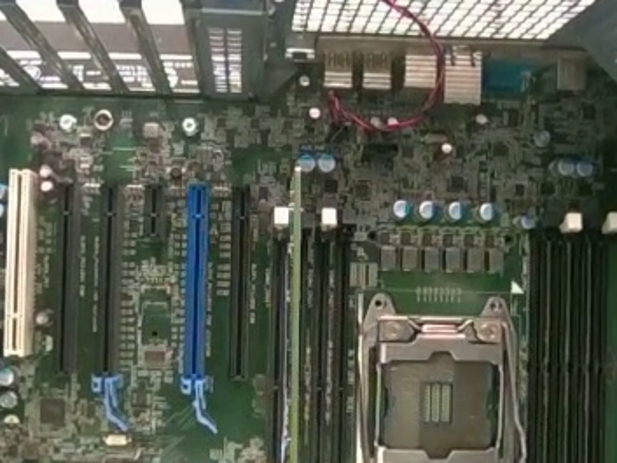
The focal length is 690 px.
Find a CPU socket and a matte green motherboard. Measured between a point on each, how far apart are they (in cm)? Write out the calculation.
CPU socket: at (439, 427), depth: about 32.9 cm
Matte green motherboard: at (226, 400), depth: about 33.0 cm
Difference across the image: about 10.3 cm
Depth difference = 33.0 - 32.9 = 0.1 cm
Distance = sqrt(difference across the image^2 + depth difference^2) = sqrt(10.3^2 + 0.1^2) = 10.3 cm
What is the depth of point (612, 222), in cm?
31.7
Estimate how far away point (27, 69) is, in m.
0.295
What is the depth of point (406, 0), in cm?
26.3
